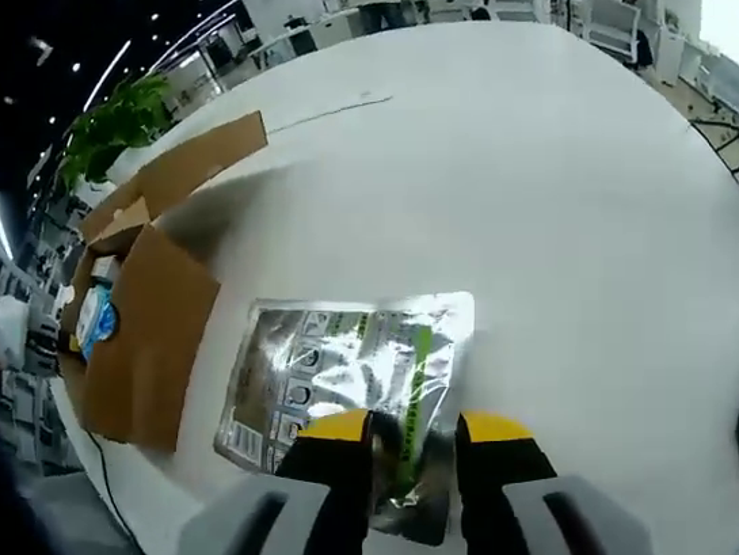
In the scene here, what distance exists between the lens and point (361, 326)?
16.5cm

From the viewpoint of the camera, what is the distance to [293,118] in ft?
1.210

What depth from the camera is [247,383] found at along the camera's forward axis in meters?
0.170

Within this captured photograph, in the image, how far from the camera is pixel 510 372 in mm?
126

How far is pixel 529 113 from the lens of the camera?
0.226 m

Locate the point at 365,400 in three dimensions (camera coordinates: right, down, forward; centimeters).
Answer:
(-0.3, 6.4, 14.0)

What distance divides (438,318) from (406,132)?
0.196 m

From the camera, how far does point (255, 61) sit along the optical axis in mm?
3337

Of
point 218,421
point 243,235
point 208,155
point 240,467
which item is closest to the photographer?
point 240,467

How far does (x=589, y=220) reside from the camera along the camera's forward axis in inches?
5.91

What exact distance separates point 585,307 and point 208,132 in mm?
294

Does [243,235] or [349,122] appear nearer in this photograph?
[243,235]

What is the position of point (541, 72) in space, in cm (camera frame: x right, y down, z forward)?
(23.2, -30.0, 27.4)

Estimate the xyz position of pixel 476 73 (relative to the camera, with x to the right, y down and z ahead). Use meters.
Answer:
(0.137, -0.285, 0.302)

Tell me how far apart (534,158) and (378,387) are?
210 mm

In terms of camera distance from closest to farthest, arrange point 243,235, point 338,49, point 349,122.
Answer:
point 243,235 → point 349,122 → point 338,49

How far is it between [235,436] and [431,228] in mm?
192

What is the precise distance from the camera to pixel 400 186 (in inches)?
8.47

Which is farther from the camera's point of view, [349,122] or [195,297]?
[349,122]

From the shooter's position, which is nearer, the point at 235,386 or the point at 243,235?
the point at 235,386

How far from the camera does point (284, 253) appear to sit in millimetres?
218

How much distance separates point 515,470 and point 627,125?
1.154 ft

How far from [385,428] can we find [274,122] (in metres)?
0.442
